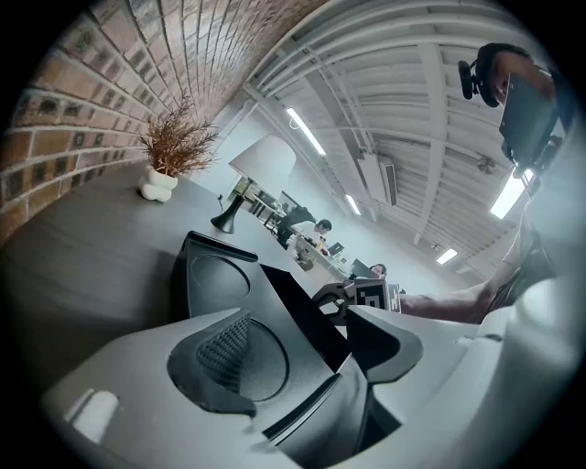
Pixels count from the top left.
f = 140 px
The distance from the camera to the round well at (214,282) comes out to 15 centimeters.
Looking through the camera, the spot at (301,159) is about 362 centimeters away.
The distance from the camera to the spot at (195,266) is 15 centimeters.
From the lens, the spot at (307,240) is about 188 centimeters away.
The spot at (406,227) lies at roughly 357 centimeters from the camera.
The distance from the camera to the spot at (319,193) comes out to 437 centimeters.
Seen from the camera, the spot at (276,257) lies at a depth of 60 centimeters.
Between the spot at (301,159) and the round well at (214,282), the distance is 412 centimeters.
